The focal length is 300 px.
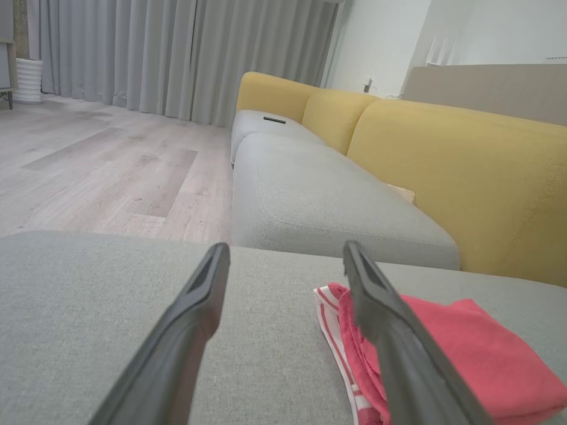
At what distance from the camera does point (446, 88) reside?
4.715 ft

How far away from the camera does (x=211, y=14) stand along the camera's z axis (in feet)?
10.340

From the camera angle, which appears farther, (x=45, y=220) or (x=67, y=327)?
(x=45, y=220)

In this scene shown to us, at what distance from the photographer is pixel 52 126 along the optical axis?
81.43 inches

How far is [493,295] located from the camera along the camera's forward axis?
0.445 m

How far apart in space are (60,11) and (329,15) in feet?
9.195

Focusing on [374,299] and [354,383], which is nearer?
[374,299]

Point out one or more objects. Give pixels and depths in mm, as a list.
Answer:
- red garment [471,357]: 240 mm

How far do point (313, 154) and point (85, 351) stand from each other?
1.102 m

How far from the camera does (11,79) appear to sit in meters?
2.183

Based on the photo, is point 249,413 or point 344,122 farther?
point 344,122

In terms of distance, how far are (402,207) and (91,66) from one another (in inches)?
145.17

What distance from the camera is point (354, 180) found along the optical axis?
978 millimetres

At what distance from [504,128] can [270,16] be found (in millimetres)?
3198

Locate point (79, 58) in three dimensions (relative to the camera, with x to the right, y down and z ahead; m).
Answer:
(-2.171, -1.645, 3.118)

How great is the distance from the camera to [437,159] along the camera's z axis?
97.1 cm

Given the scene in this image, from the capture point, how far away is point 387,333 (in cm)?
7.1

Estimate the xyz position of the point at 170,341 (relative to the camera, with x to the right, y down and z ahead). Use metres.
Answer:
(-0.026, 0.029, 0.065)
